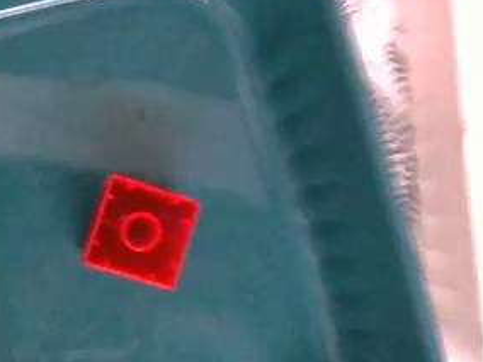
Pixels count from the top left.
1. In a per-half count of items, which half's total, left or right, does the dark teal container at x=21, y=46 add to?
left
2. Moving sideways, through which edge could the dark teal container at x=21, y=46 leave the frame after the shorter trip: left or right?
left
